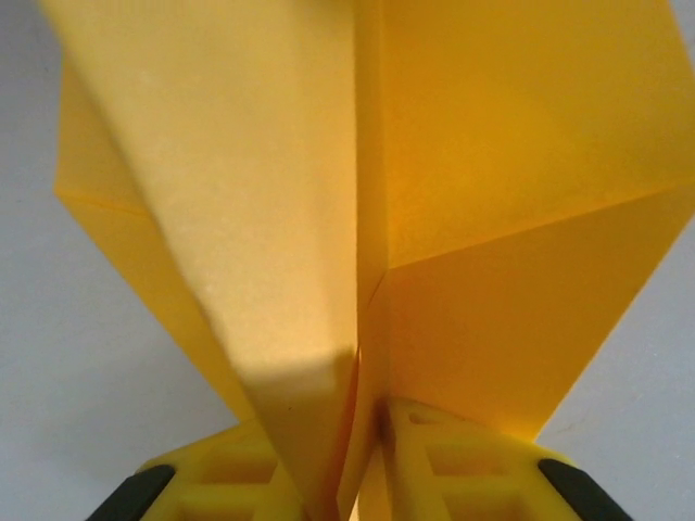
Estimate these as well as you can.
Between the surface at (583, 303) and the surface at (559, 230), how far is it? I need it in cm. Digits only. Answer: 1.7
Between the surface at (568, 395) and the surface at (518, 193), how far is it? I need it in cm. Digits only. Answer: 4.8
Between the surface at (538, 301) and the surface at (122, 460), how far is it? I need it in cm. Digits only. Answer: 9.9
